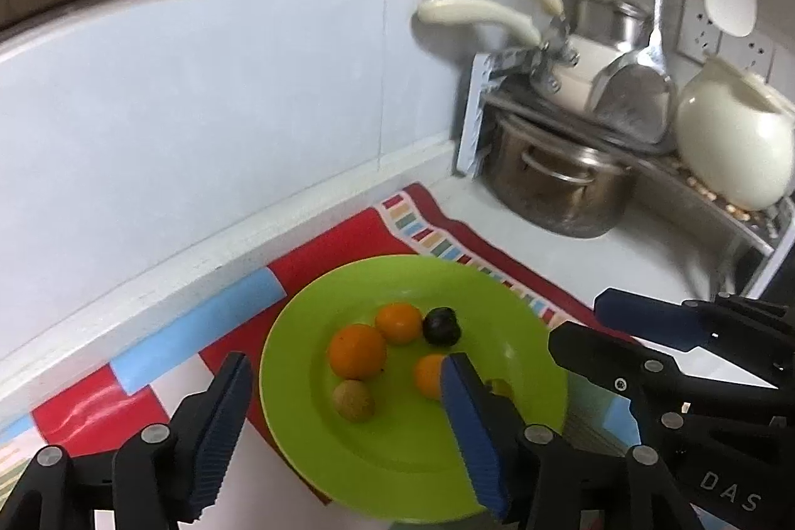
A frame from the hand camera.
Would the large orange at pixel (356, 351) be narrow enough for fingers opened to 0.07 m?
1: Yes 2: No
1: Yes
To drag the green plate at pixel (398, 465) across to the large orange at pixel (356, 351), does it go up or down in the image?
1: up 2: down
1: up
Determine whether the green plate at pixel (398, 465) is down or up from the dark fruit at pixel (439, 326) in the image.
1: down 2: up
1: down
